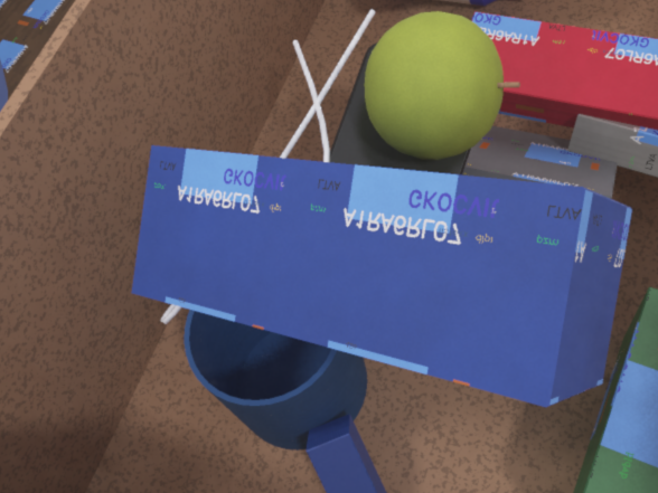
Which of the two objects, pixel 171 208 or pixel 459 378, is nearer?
pixel 459 378

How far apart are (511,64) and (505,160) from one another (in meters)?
0.063

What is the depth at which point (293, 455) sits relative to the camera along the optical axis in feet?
1.508

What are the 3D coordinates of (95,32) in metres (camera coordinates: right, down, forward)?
(-0.123, -0.112, 0.380)

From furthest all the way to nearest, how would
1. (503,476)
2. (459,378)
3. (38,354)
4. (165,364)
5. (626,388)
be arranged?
(165,364) → (503,476) → (38,354) → (626,388) → (459,378)

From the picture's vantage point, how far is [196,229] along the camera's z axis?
1.062 ft

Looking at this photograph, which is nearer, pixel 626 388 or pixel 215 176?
pixel 215 176

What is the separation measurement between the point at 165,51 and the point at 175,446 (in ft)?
0.834

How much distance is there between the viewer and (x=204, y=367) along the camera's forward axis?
41.1cm

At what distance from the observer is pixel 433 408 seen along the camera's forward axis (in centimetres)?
45.8

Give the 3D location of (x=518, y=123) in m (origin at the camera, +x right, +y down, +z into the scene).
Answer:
(0.145, -0.094, 0.550)

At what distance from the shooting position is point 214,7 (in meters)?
0.481

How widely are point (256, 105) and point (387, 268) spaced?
338 millimetres

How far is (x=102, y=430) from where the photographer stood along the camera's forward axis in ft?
1.555

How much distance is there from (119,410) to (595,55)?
382 mm

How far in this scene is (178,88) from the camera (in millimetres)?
464

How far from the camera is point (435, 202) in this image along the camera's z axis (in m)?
0.257
